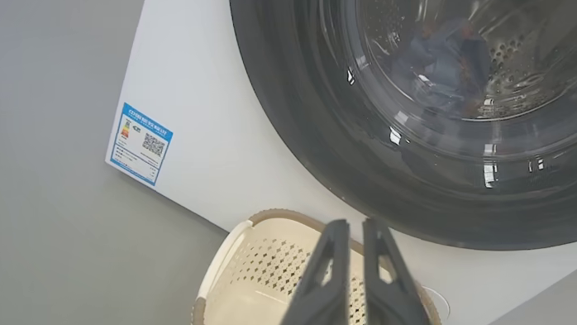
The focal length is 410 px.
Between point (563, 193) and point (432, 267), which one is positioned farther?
point (432, 267)

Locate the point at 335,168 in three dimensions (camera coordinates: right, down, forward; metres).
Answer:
(0.056, 0.007, 0.484)

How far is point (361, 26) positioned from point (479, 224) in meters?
0.26

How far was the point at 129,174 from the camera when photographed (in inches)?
24.95

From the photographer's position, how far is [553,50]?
1.240 feet

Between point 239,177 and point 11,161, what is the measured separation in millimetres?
274

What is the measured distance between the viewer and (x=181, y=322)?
516mm

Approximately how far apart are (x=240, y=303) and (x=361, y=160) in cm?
27.5

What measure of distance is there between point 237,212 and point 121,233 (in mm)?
150

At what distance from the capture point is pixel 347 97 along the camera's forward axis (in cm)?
46.3

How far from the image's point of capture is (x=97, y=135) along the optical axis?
0.65 metres

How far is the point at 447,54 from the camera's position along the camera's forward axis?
0.43m

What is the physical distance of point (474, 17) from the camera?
40.0 cm

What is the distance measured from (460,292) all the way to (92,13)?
2.631 feet

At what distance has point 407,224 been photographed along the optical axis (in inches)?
18.32

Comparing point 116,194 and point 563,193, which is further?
point 116,194

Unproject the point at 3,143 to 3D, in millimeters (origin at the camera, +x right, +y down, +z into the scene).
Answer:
(-354, -23, 571)

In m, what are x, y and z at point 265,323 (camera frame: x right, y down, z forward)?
(-0.032, 0.228, 0.570)

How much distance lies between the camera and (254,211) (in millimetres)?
606

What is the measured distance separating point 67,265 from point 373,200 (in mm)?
361
